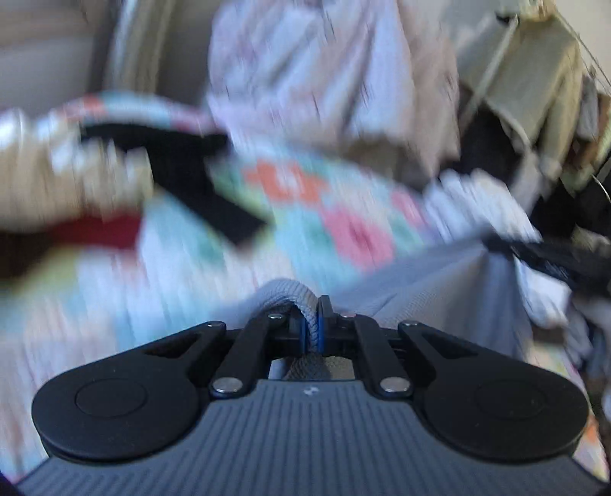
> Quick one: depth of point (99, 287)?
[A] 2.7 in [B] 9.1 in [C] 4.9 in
[B] 9.1 in
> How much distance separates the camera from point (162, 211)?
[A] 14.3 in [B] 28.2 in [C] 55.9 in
[A] 14.3 in
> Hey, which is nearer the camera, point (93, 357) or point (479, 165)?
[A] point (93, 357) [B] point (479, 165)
[A] point (93, 357)
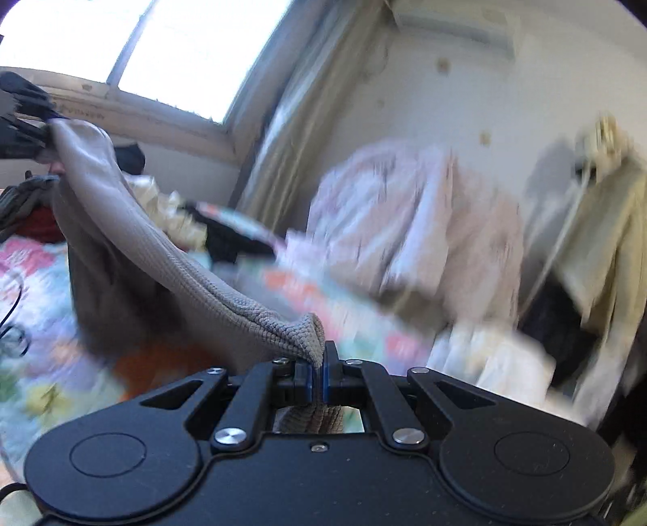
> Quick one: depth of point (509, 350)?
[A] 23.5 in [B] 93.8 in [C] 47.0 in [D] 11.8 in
[A] 23.5 in
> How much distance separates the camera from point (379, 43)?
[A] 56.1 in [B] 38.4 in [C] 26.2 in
[A] 56.1 in
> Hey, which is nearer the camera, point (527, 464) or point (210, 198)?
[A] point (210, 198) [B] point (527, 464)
[B] point (527, 464)
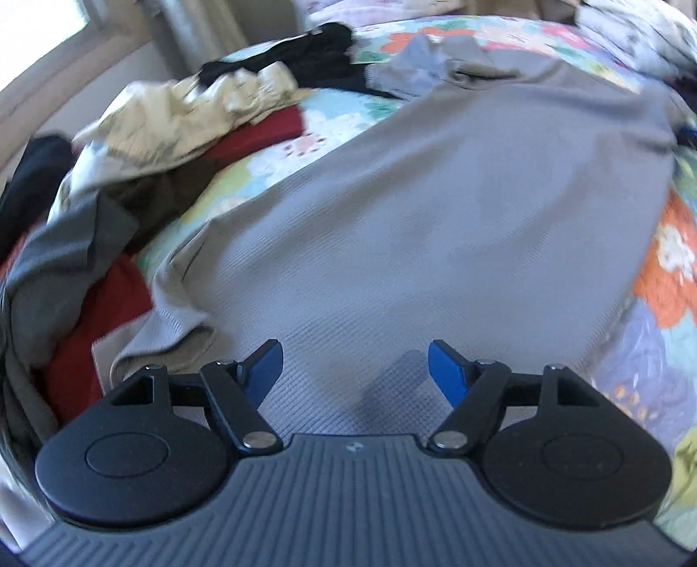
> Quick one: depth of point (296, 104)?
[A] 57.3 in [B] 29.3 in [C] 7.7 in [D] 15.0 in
[D] 15.0 in
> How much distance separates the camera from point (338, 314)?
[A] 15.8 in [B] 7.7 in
[B] 7.7 in
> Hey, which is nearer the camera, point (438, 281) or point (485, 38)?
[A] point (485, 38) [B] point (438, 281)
[B] point (438, 281)
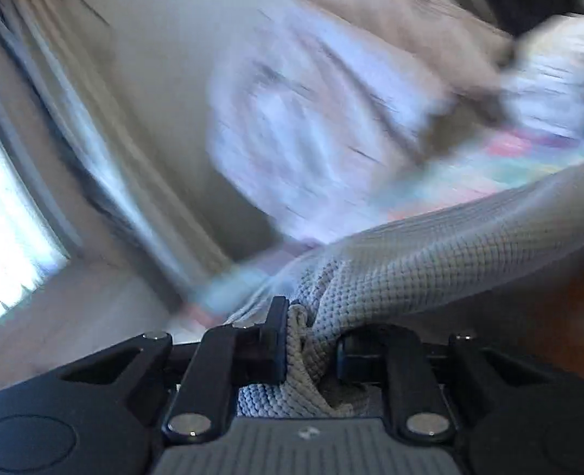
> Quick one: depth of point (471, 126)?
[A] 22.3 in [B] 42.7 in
[B] 42.7 in
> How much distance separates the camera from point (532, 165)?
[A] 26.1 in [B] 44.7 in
[A] 26.1 in
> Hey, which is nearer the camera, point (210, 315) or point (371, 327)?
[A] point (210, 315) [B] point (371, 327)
[B] point (371, 327)
